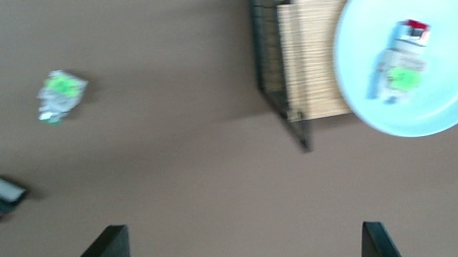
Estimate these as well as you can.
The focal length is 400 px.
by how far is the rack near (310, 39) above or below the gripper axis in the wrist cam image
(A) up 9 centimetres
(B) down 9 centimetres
(A)
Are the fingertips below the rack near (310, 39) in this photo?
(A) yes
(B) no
(A)
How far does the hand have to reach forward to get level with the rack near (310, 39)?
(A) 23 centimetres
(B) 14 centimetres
(A)
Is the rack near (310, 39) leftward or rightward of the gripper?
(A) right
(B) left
(A)
